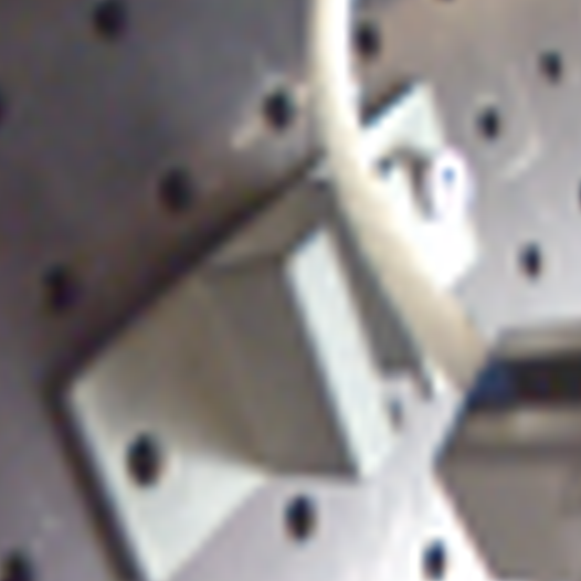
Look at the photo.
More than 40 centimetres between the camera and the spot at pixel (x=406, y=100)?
no
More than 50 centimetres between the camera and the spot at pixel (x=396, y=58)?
no
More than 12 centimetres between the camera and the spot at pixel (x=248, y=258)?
yes
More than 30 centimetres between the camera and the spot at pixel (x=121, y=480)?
no
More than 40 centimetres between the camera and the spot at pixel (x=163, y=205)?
no
